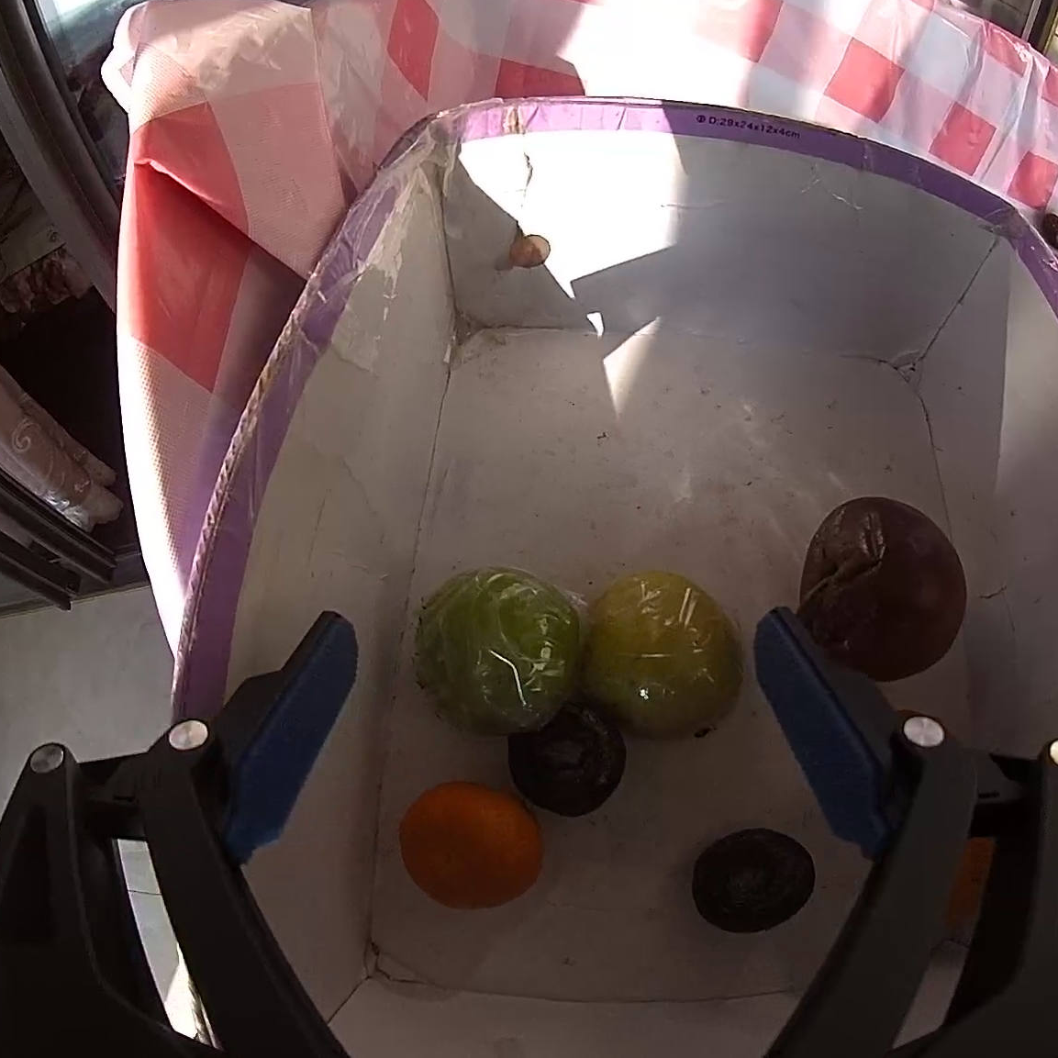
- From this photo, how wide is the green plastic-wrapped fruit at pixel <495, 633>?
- 5.3 centimetres
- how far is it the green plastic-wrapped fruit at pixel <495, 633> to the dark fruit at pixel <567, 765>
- 4.7 centimetres
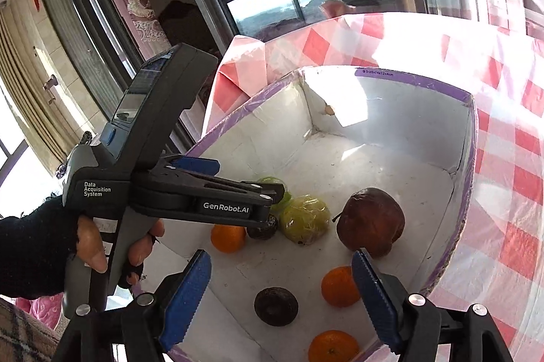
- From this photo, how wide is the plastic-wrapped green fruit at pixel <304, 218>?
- 5.2 centimetres
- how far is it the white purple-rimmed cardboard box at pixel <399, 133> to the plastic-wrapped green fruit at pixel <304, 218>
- 16.4 centimetres
